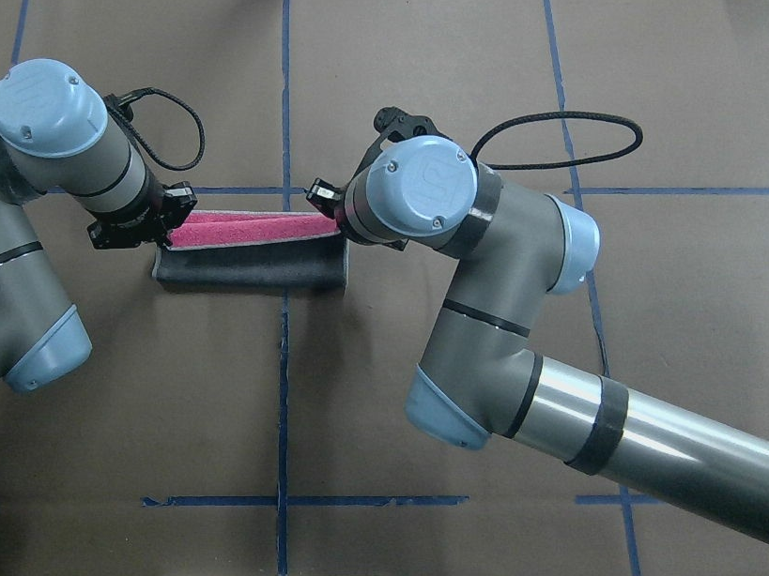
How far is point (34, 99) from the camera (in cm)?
49.5
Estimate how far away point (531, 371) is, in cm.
52.2
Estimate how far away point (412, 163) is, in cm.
48.8
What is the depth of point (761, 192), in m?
0.899
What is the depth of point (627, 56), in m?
0.979
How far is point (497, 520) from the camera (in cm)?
75.5
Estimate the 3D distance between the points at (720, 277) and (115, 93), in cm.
86.1
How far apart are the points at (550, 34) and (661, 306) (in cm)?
43.7
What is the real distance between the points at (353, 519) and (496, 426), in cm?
28.3
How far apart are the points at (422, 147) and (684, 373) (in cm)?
55.1
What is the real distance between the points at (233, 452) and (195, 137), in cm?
43.7
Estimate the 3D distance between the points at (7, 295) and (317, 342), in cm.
40.0
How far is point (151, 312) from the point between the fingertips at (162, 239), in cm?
9.5
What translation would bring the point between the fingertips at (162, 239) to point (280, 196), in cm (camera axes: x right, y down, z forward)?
14.4, -6.2, 7.8
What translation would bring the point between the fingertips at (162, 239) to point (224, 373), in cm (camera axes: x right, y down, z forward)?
7.8, 16.6, -0.8
